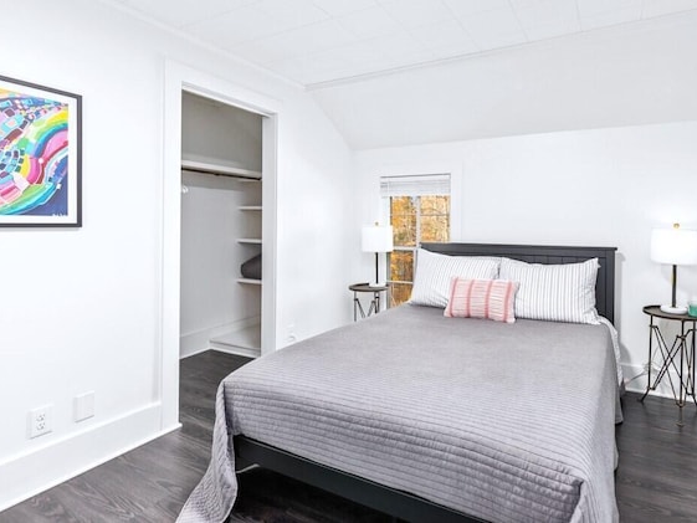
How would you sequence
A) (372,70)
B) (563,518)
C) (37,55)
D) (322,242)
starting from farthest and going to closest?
1. (322,242)
2. (372,70)
3. (37,55)
4. (563,518)

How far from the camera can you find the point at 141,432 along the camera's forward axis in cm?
266

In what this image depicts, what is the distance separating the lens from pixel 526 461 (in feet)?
4.49

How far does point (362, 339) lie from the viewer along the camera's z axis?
100 inches

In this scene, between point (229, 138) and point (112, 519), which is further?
point (229, 138)

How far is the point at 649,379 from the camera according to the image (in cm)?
310

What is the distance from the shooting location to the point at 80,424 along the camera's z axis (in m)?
2.40

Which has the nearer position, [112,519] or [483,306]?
[112,519]

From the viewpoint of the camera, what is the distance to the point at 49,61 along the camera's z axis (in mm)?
2211

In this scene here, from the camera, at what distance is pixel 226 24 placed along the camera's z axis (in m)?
2.68

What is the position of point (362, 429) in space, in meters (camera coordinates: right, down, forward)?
(0.05, 0.60, 1.69)

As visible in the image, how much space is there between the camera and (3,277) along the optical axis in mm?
2092

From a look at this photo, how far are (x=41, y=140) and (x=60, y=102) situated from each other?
21 cm

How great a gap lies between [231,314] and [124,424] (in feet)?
7.49

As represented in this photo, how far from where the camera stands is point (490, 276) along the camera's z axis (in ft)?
10.7

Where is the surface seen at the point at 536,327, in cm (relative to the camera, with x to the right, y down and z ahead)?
(114, 40, 284)

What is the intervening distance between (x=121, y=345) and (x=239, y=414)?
3.18ft

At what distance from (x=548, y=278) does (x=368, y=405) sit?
1914mm

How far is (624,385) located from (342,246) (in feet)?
8.39

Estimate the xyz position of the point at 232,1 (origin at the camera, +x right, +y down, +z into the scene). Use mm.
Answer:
(-585, -1319, 2419)

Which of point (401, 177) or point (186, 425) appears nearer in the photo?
point (186, 425)

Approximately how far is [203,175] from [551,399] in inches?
144

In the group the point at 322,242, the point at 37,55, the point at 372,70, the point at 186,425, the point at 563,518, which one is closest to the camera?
the point at 563,518
